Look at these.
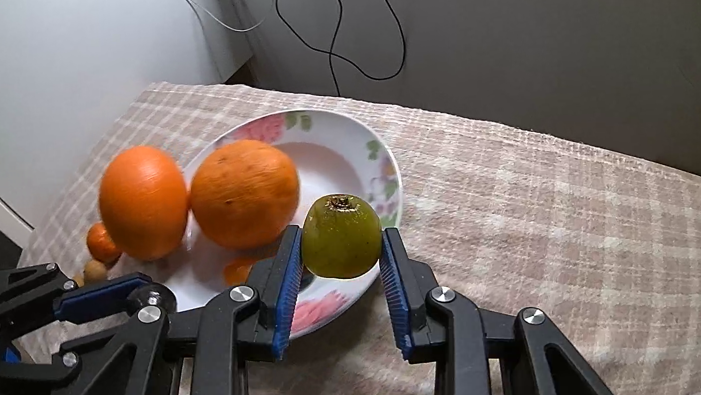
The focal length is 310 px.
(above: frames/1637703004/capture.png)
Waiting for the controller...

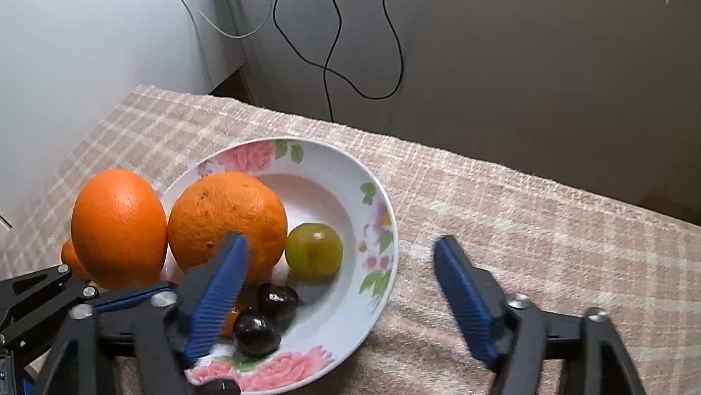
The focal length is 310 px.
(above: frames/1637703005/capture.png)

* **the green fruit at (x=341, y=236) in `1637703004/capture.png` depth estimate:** 10.7 cm
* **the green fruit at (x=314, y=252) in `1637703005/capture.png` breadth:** 3.3 cm
